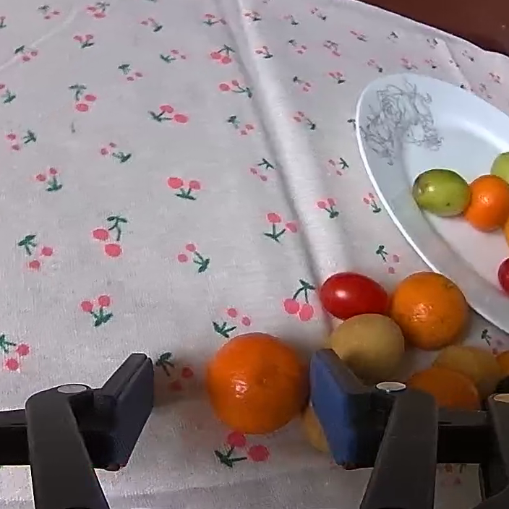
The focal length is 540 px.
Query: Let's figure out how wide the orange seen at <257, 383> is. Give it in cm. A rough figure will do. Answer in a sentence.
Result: The physical width of the orange seen at <257, 383> comes out to 3 centimetres.
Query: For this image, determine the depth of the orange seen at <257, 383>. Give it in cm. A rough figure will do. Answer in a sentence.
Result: In this image, the depth of the orange seen at <257, 383> is roughly 16 centimetres.
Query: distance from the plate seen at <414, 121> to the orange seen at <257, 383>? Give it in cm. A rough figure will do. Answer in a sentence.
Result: The real-world distance between the plate seen at <414, 121> and the orange seen at <257, 383> is approximately 22 centimetres.
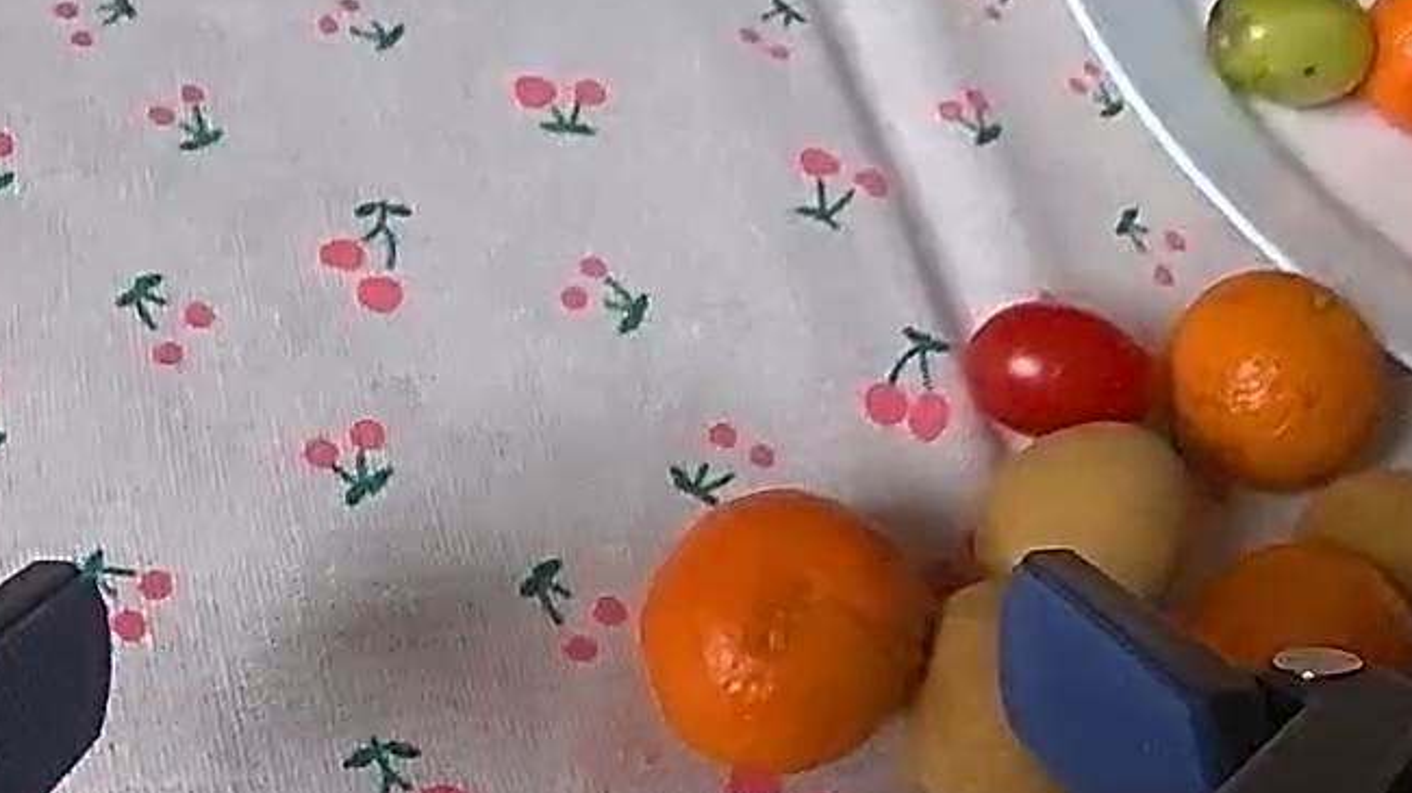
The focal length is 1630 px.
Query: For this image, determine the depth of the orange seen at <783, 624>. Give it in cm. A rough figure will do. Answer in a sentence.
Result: In this image, the depth of the orange seen at <783, 624> is roughly 17 centimetres.
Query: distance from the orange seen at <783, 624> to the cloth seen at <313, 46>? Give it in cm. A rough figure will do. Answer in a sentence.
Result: The real-world distance between the orange seen at <783, 624> and the cloth seen at <313, 46> is approximately 12 centimetres.
